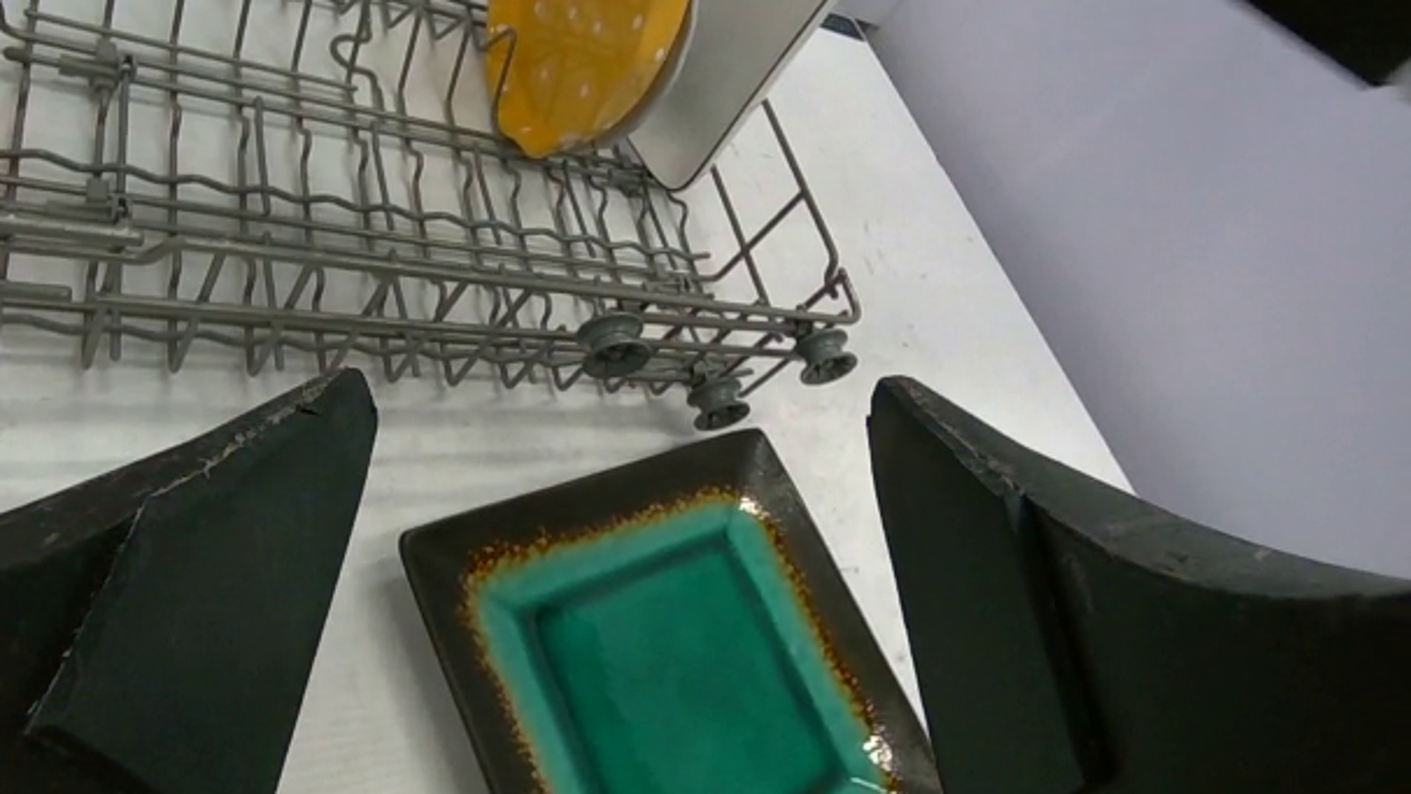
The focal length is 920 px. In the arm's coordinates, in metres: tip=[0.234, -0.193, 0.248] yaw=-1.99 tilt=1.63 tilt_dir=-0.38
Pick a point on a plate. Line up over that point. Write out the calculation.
Plate: at (678, 669)
Spot straight below the gripper: (248, 750)
Gap right in the image ≈ 0.163 m
Gap up in the image ≈ 0.059 m
Image right, in the arm's axes = (cos(yaw), sin(yaw)) = (cos(-1.99), sin(-1.99)) = (-0.407, -0.913)
Image up, in the arm's axes = (-sin(yaw), cos(yaw)) = (0.913, -0.407)
Move = gap right × image right + gap up × image up = 0.163 × (-0.407, -0.913) + 0.059 × (0.913, -0.407) = (-0.012, -0.173) m
New position = tip + move = (0.234, -0.193) + (-0.012, -0.173) = (0.222, -0.366) m
Length of the move = √((-0.012)² + (-0.173)²) = 0.173 m
Lined up to begin with (within 0.02 m)? 0.173 ≥ 0.02, so no
